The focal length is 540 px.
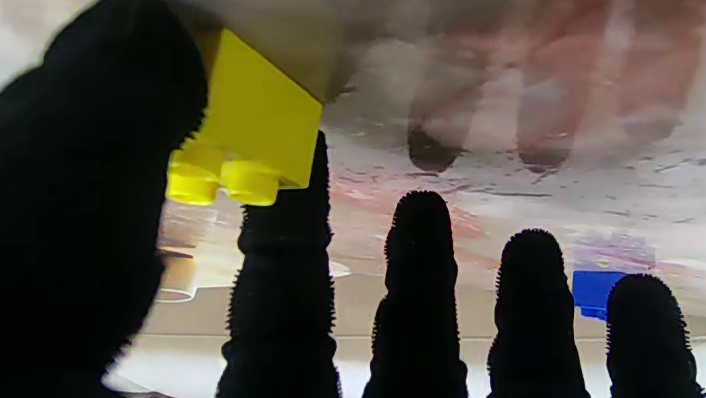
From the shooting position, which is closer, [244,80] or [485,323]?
[244,80]

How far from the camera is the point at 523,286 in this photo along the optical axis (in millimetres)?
150

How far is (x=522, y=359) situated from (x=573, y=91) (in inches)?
2.89

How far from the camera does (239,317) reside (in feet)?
0.430

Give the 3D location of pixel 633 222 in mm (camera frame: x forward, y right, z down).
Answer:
(170, 91, 8)

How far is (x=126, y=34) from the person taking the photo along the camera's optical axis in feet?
0.259

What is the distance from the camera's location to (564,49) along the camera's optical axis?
7.9 centimetres

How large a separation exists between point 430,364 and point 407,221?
0.133 ft

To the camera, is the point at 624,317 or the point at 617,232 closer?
the point at 624,317

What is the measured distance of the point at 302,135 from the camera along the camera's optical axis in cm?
11.1

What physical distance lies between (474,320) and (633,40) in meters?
0.447

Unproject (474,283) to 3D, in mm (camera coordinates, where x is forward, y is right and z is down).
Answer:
(465, 105, 72)

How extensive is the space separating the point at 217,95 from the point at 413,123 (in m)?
0.046

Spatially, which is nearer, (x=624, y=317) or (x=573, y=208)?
(x=624, y=317)

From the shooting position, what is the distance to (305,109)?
0.112m

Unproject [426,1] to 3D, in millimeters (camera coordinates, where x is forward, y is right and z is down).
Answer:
(74, 10, -28)

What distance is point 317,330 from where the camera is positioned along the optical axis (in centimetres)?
12.9

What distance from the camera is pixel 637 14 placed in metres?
0.068

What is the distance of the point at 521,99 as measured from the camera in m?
0.099

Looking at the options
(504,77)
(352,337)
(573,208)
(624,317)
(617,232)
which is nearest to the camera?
(504,77)

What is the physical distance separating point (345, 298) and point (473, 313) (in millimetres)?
135

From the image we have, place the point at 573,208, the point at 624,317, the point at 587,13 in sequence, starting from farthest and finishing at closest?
the point at 573,208, the point at 624,317, the point at 587,13

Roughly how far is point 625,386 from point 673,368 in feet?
0.041
